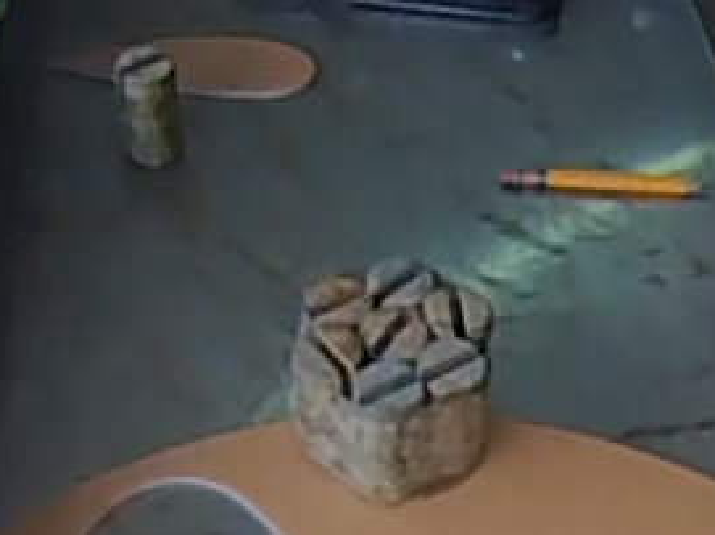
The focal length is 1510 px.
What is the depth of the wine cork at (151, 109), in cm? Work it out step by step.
Opposite edges: (141, 46), (155, 172)
True size: about 5.5 cm
Size in the image = sqrt((155 - 141)^2 + (172 - 46)^2) = 127 px
Depth = focal length * true size / size in the image = 1510 * 5.5 / 127 = 65.4 cm
